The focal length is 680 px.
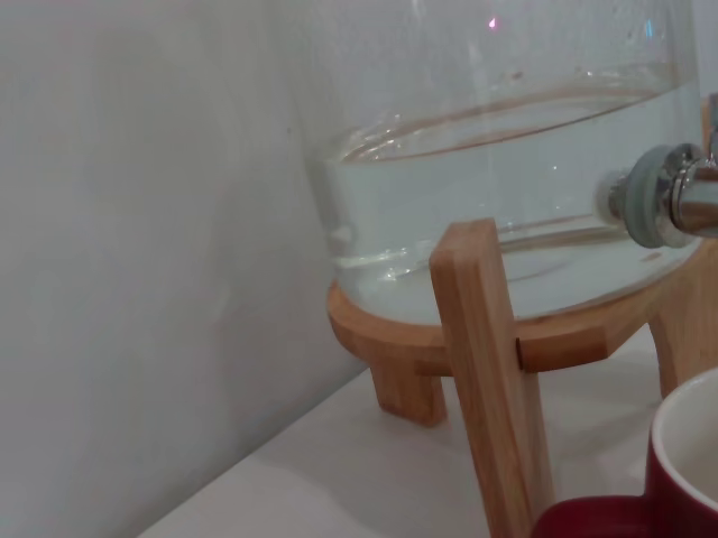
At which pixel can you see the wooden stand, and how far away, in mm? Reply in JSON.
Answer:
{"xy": [485, 371], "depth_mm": 194}

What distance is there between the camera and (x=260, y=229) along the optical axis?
397 millimetres

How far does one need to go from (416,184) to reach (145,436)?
0.213m

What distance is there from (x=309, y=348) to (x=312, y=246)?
0.212 ft

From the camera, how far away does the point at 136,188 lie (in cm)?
33.8

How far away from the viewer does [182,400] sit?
369 millimetres

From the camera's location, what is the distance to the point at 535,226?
0.226 m

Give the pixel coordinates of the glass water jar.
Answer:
[494,168]

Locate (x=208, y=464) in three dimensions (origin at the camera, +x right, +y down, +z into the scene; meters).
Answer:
(-0.080, 0.108, 0.383)

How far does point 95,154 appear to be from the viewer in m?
0.321

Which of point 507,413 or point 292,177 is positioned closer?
point 507,413

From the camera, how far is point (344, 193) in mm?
246

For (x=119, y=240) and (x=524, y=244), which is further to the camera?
(x=119, y=240)

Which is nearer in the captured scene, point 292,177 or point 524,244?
point 524,244

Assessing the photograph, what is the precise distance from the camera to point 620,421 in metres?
0.332

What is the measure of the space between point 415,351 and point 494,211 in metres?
0.053

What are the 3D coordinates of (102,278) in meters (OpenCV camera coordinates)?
(-0.119, 0.003, 0.330)

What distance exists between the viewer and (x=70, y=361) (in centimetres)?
32.3

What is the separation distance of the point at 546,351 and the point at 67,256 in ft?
0.721
